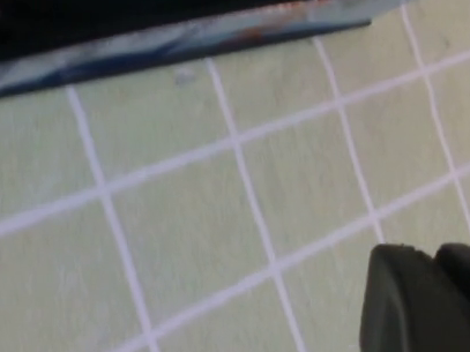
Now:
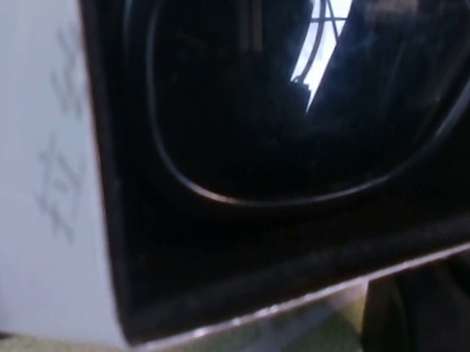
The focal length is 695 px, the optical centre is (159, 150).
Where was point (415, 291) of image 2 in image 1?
on the gripper
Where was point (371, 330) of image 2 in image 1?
on the gripper
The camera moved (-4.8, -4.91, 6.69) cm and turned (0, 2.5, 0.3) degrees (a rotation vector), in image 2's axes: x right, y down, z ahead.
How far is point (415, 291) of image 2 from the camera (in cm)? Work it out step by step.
In image 1: it moves with the camera, so can't triangulate
Depth by eye ≈ 9.5 cm
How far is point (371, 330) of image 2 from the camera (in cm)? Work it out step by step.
In image 1: it moves with the camera, so can't triangulate
Depth by eye ≈ 11.2 cm
